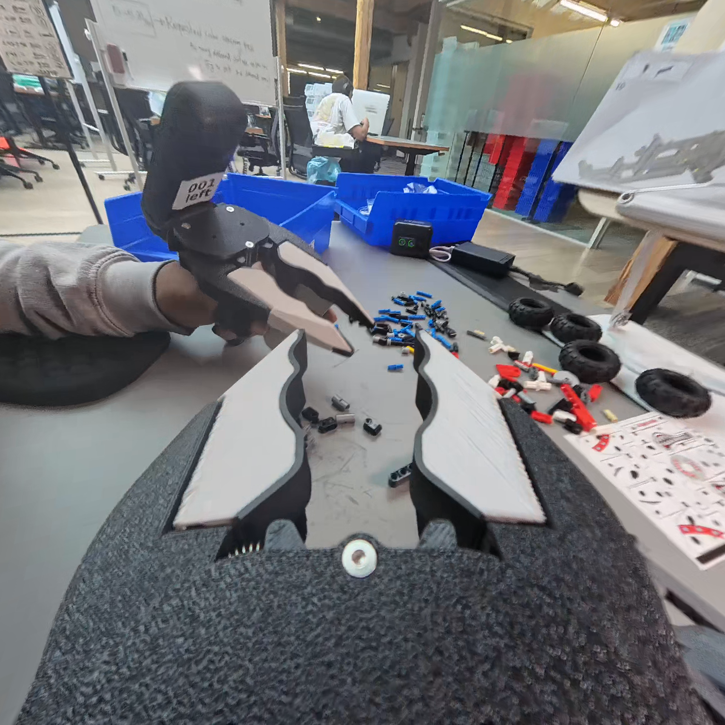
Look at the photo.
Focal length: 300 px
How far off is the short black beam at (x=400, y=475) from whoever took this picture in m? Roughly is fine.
0.21 meters
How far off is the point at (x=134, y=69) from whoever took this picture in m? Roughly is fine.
1.65 meters
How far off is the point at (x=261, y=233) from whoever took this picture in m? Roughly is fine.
0.24 meters
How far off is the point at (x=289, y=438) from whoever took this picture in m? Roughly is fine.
0.08 meters
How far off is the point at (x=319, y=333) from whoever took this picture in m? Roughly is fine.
0.22 meters
